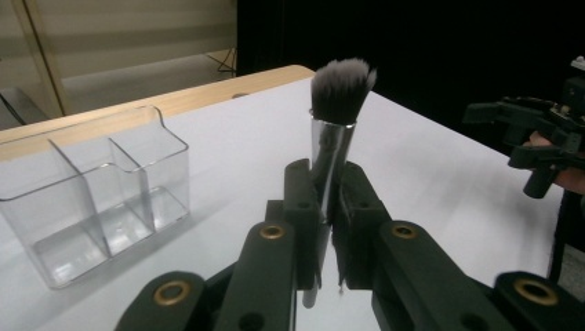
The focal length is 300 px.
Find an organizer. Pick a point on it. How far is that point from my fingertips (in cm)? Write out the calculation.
Where the fingertips would meet: pixel (318, 185), depth: about 11.4 cm
Organizer: pixel (94, 175), depth: about 20.4 cm
Forward = object depth - fingertip depth = 20.4 - 11.4 = 9.0 cm
Right of the fingertips: about -14.6 cm
Down from the fingertips: about 0.0 cm
Total distance = sqrt(forward^2 + right^2 + down^2) = sqrt(9.0^2 + (-14.6)^2 + 0.0^2) = 17.2 cm
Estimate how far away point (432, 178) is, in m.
0.445
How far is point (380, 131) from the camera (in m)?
0.527
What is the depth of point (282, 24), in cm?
147.4
